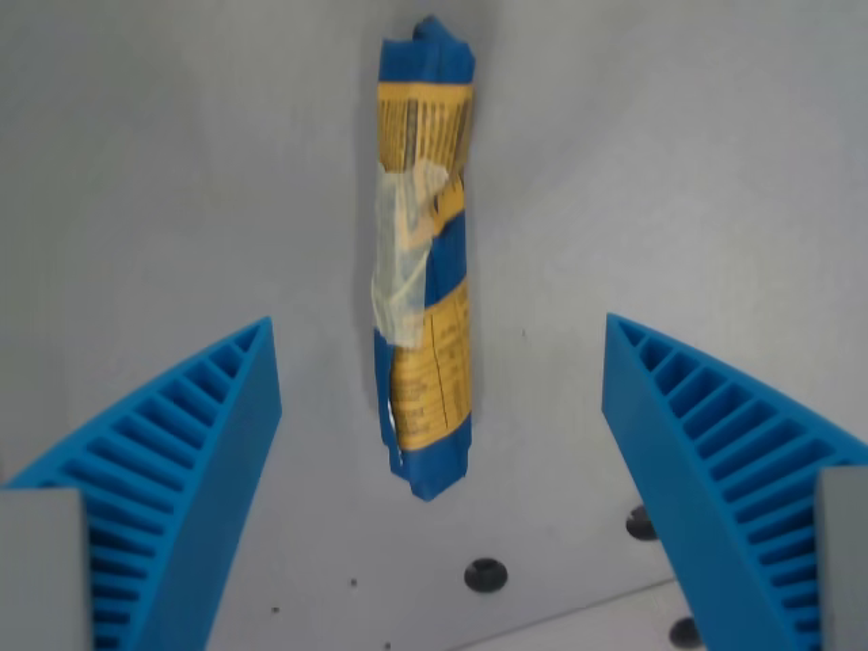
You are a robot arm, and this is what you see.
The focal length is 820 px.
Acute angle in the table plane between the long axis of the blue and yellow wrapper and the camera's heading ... 0°
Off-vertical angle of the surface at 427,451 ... 62°
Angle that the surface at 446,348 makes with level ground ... 50°
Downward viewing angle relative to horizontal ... 68°
